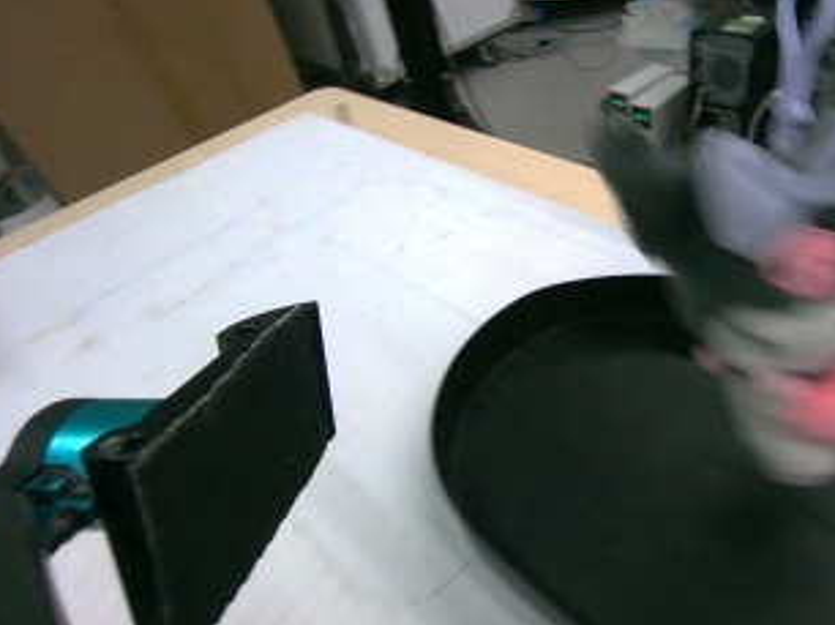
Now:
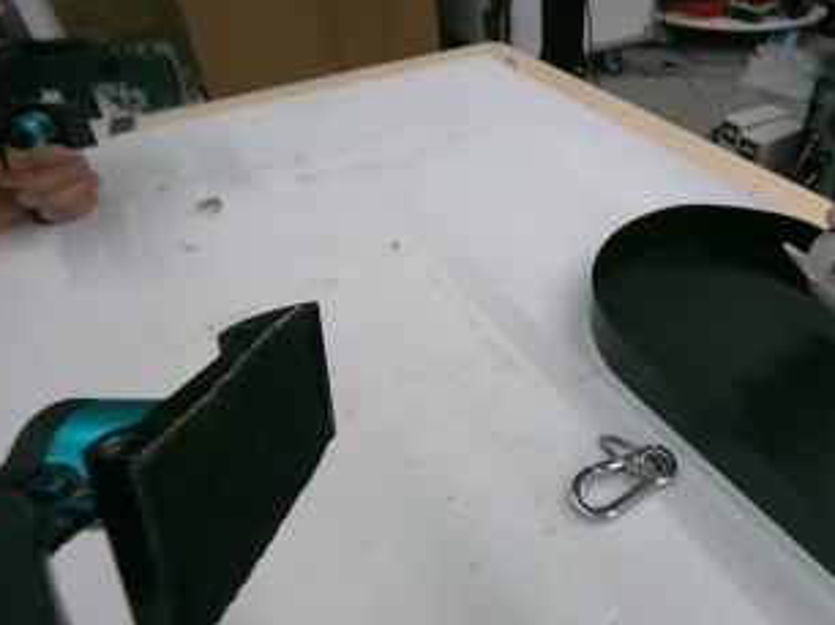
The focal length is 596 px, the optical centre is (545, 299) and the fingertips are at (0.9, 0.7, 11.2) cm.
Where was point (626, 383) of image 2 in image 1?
[503, 578]
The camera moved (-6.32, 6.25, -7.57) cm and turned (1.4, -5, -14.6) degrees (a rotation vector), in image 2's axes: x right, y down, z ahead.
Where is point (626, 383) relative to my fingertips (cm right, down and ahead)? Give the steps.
Same point in image 1: (503, 578)
Lens distortion: small
Corrected for the turn = (503, 578) rotated by (-1.4, 5, 14.6) degrees = (483, 580)
Disparity in y = 580 − 383 = 197 px
Pixels from centre = 580 − 299 = 281 px
Depth = (focal length × move down − pixels from centre × move ahead) / disparity = (596 × 6.25 − 281 × (-7.57)) / 197 = (3725 − (-2127.17)) / 197 = 5852.17 / 197 = 29.7 cm
Right of the camera = (x − centre x) × depth / focal length = (626 − 545) × 29.7 / 596 = 4.0 cm
Down from the camera = (y − centre y) × depth / focal length = (383 − 299) × 29.7 / 596 = 4.2 cm
Offset = (right, down, depth) − fingertips = (4.0, 4.2, 29.7) − (0.9, 0.7, 11.2) = (3.1, 3.5, 18.5) cm
Between the fingers? no
